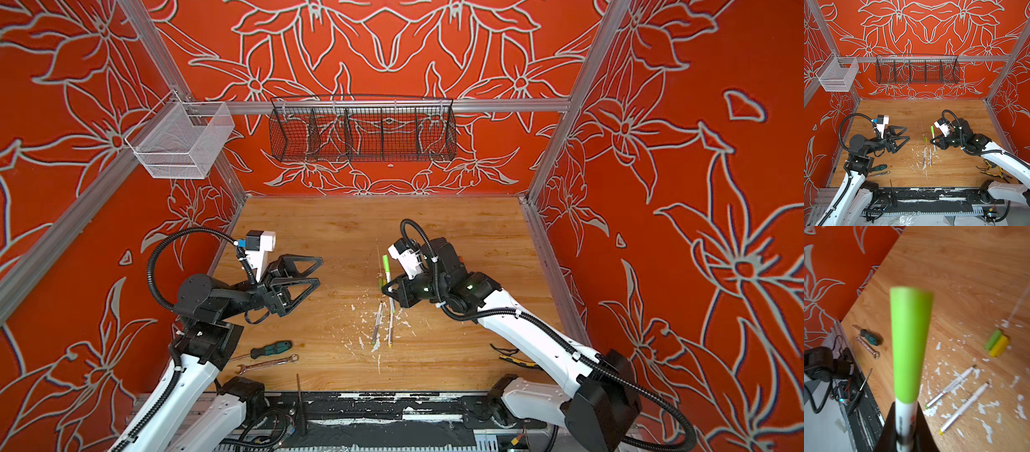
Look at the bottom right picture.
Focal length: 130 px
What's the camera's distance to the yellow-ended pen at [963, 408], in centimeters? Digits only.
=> 25.3
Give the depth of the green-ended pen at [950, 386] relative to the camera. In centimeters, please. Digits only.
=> 27.5
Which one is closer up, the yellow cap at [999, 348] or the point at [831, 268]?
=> yellow cap at [999, 348]
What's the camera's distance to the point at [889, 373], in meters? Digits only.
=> 0.371
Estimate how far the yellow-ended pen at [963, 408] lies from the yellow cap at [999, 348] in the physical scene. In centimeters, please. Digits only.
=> 12.7
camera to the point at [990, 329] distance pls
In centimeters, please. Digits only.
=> 28.0
